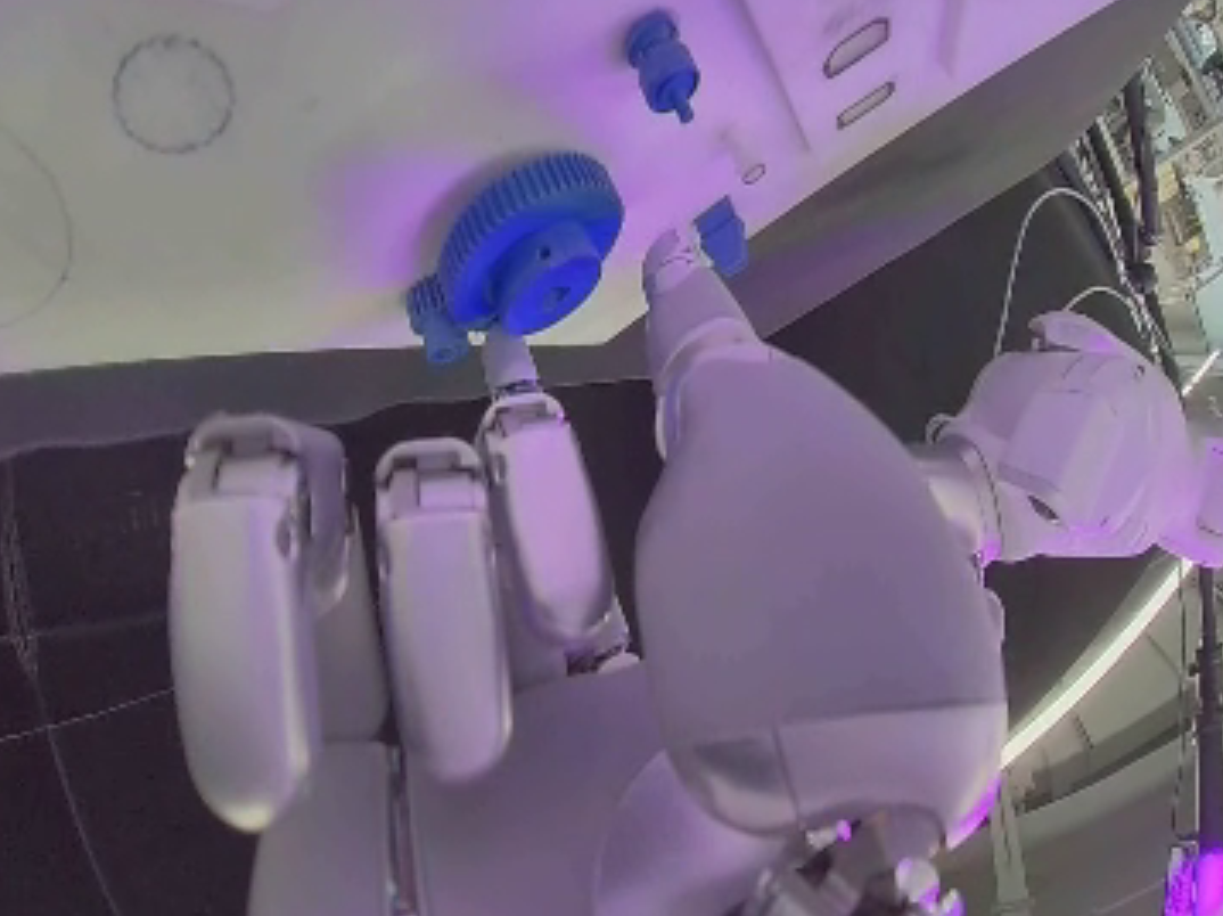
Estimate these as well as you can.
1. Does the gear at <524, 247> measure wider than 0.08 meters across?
No
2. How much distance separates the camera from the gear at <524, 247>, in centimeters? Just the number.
12.7
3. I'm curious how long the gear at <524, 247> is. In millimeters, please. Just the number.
58
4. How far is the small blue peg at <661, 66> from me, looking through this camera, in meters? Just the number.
0.096
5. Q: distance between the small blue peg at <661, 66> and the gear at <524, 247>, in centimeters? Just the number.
5.6
